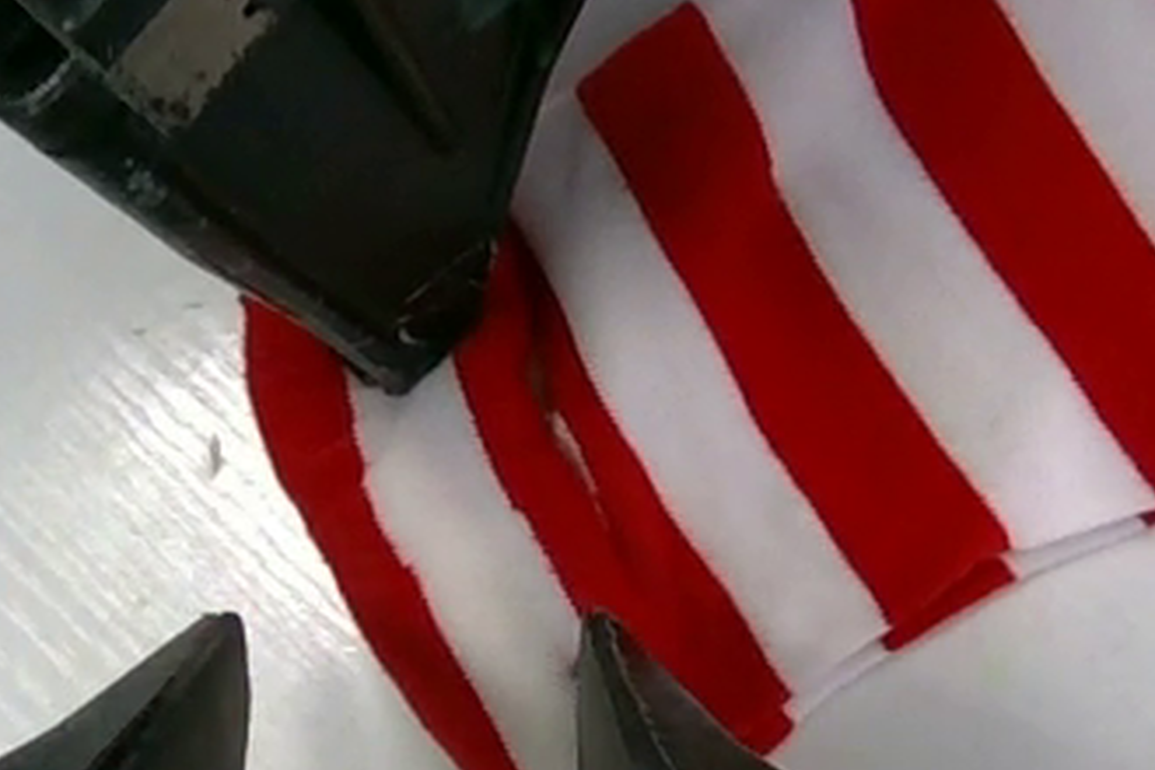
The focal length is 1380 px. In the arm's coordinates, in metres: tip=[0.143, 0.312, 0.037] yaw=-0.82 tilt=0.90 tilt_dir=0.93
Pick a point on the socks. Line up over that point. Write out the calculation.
Socks: pixel (953, 250)
Going straight down, the gripper lands at: (436, 644)
Offset right in the picture ≈ 0.059 m
Offset up in the picture ≈ 0.045 m
Picture right, in the arm's axes = (cos(yaw), sin(yaw)) = (cos(-0.82), sin(-0.82)) = (0.682, -0.731)
Picture up, in the arm's axes = (-sin(yaw), cos(yaw)) = (0.731, 0.682)
Move = offset right * picture right + offset up * picture up = 0.059 * (0.682, -0.731) + 0.045 * (0.731, 0.682) = (0.073, -0.012) m
Target = tip + move = (0.143, 0.312) + (0.073, -0.012) = (0.216, 0.300) m
Length of the move = sqrt(0.073^2 + (-0.012)^2) = 0.074 m
Lined up already (within 0.02 m)? 0.074 >= 0.02, so no
